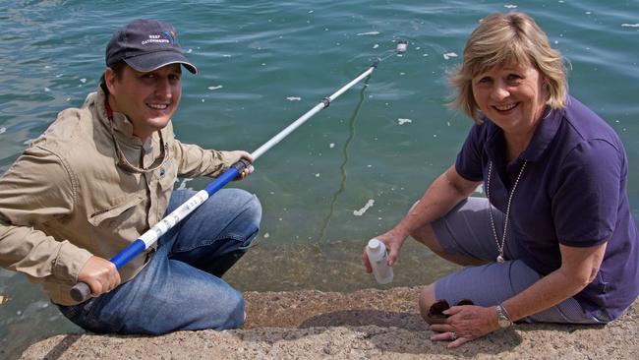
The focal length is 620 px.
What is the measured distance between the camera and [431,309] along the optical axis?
324 centimetres

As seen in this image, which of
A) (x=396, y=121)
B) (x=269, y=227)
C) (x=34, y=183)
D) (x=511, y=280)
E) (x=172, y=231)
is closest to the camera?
(x=34, y=183)

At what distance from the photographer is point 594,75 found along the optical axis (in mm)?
7070

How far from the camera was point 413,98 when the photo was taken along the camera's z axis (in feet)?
22.9

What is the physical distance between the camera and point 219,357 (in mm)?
2947

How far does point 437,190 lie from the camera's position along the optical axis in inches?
141

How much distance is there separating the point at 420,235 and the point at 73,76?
238 inches

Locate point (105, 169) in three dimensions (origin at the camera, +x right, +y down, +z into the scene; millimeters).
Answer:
(-984, -47, 2836)

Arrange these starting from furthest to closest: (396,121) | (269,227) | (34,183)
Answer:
(396,121) > (269,227) > (34,183)

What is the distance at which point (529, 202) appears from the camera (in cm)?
279

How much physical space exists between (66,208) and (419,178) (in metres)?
3.60

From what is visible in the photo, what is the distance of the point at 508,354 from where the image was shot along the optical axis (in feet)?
9.43

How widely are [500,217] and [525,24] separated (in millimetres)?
1241

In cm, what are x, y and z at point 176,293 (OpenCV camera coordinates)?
(-75, 60, 324)

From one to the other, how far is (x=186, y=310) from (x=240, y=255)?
0.89 m

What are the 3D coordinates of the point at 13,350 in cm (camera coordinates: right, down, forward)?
(-200, 112, 404)

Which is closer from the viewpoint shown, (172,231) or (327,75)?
(172,231)

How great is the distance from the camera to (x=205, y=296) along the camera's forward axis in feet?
11.0

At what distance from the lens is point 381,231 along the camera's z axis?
16.9ft

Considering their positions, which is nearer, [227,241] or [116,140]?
[116,140]

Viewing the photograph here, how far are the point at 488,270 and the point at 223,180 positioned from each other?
1.63 m

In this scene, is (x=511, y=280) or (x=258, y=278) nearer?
(x=511, y=280)

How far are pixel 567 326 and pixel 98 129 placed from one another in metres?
2.45
